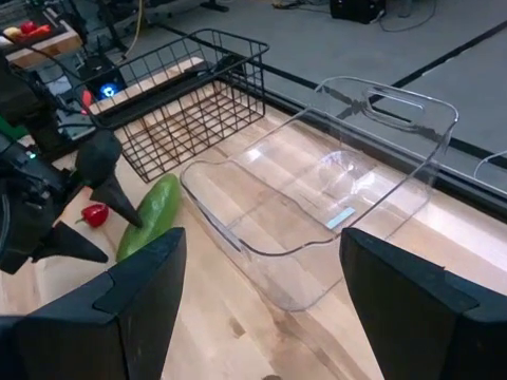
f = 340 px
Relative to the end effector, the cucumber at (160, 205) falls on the left.
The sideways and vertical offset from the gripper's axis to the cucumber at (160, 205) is 11 centimeters left and 12 centimeters down.
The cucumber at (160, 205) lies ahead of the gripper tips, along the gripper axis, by 31 centimeters.
